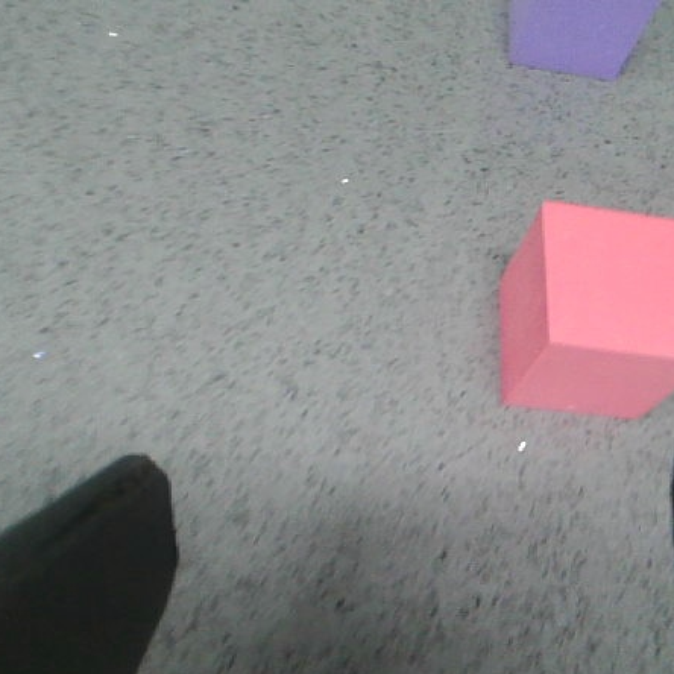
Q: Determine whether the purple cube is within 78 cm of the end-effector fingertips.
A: yes
